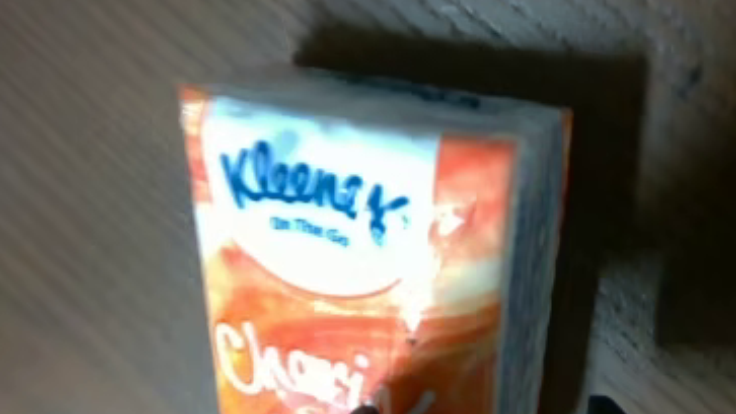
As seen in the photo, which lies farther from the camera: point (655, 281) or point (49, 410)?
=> Point (49, 410)
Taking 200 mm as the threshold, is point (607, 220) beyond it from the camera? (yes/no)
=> No
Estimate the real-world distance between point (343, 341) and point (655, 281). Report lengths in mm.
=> 49 mm
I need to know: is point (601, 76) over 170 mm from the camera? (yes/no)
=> No
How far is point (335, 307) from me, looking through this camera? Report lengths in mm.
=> 92 mm
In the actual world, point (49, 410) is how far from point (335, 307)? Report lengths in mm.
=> 148 mm
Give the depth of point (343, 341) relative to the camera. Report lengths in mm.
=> 94 mm
